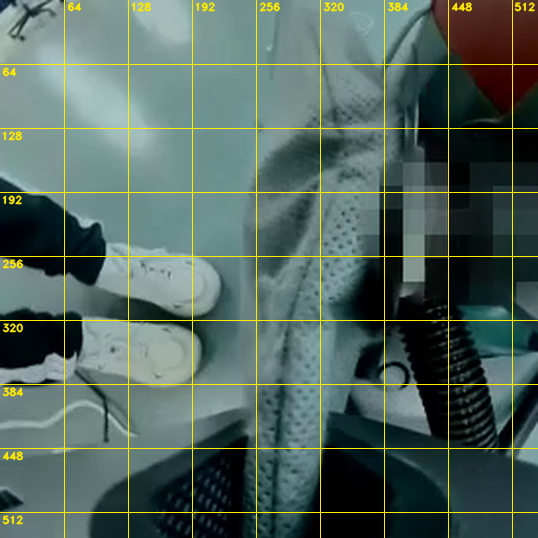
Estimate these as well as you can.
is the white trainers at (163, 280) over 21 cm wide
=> Nope.
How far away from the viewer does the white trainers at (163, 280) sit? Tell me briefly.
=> 44.2 cm from the camera.
